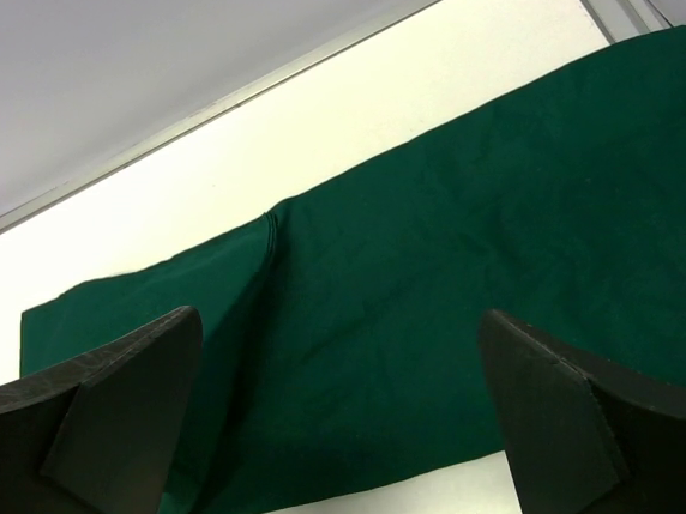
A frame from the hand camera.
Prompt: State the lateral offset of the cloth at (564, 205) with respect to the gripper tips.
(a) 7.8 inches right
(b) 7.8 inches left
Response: (a)

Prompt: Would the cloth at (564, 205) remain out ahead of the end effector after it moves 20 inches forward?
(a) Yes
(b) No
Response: (b)

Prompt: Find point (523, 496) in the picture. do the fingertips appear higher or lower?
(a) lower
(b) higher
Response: (b)

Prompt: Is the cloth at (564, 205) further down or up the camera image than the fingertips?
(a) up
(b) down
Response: (a)

